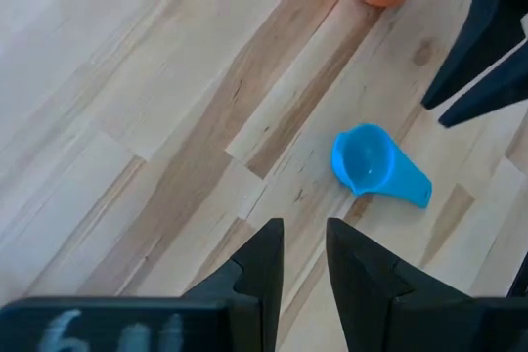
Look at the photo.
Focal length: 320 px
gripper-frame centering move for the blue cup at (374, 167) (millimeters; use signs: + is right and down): 81, 40
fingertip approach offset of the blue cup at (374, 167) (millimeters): 197
